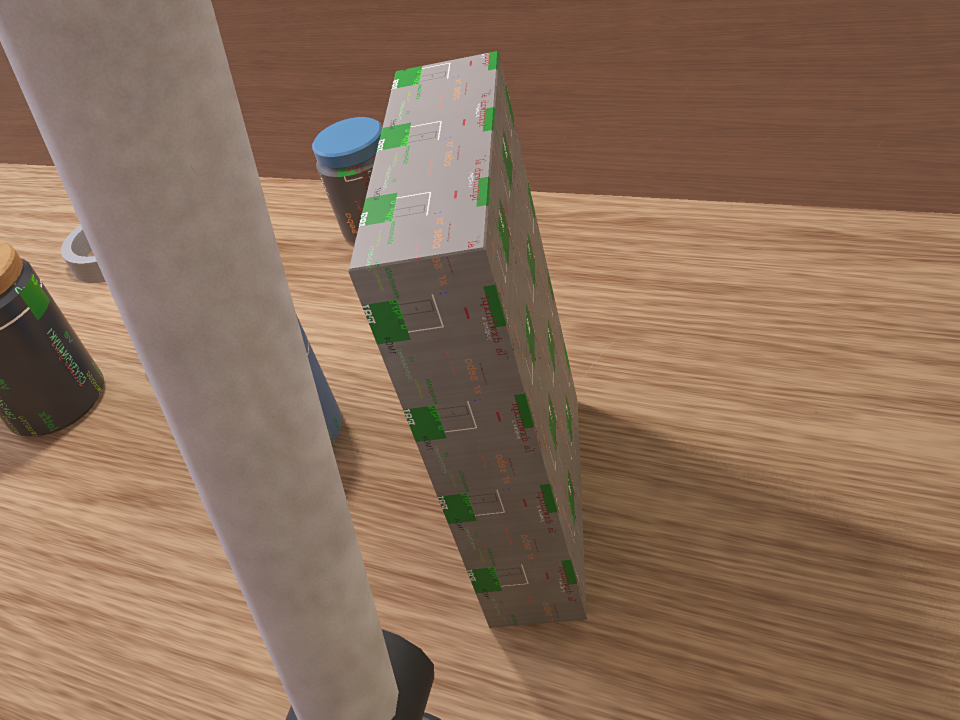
Query: distance the box located at (476, 336) and the point at (18, 348)
Round it.
Result: Between the box located at (476, 336) and the point at (18, 348), the distance is 47 cm.
Query: Is the box located at (476, 336) or is the point at (284, 637) the farther one from the camera?
Result: In terms of distance to the camera, between the box located at (476, 336) and the point at (284, 637) the larger belongs to the box located at (476, 336).
Query: Determine the distance from the point at (395, 171) to the point at (284, 637). Round it.
Result: The straight-line distance between the point at (395, 171) and the point at (284, 637) is 21 cm.
Query: Checking: how far is the point at (18, 348) from my camera right now? Round it.
Result: Looking through the camera, the point at (18, 348) is about 72 cm away.
Query: How far away does the point at (395, 171) sit from the point where this was shot? Round it.
Result: The image puts the point at (395, 171) at a depth of 43 cm.
Query: Are the camera and the point at (858, 273) more than 30 cm apart?
Result: yes
Query: Determine whether the point at (323, 345) is positioned farther from the camera than the point at (468, 619).
Result: yes
